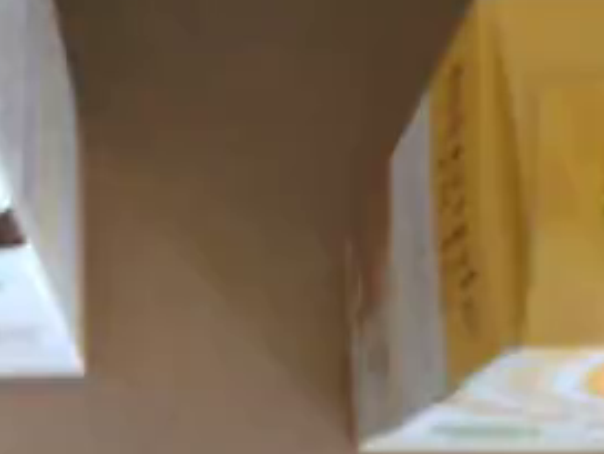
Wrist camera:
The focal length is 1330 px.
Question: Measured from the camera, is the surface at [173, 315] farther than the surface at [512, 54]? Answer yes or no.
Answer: yes

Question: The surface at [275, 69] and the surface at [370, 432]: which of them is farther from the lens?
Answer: The surface at [275, 69], by depth.

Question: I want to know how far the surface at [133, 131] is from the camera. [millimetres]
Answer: That's 294 mm.

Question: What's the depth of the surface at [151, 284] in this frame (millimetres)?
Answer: Maybe 286 mm.

